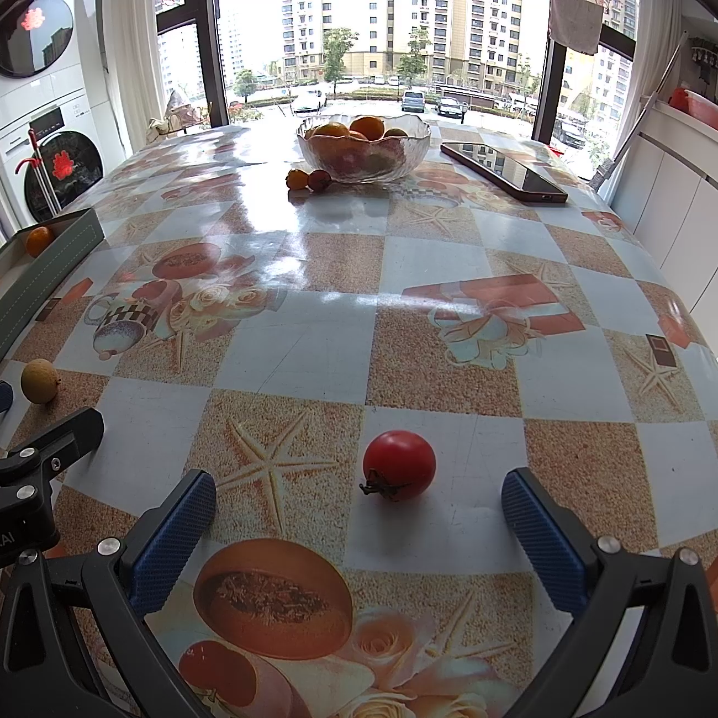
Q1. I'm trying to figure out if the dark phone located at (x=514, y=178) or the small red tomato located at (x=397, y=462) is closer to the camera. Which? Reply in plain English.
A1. Weighing the dark phone located at (x=514, y=178) against the small red tomato located at (x=397, y=462) for camera distance, the nearer is the small red tomato.

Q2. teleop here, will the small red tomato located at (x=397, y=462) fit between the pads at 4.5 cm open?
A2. Yes.

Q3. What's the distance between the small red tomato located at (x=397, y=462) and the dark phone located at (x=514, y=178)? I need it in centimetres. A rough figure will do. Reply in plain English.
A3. The direct distance between the small red tomato located at (x=397, y=462) and the dark phone located at (x=514, y=178) works out to 32 cm.

